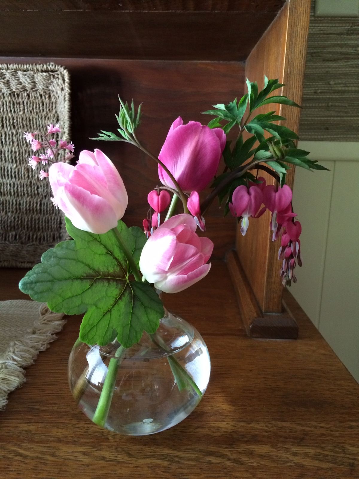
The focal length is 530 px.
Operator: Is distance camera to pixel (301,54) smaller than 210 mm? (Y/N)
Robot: N
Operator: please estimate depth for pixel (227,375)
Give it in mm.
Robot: 511 mm
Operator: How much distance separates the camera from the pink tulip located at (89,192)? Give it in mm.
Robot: 342 mm
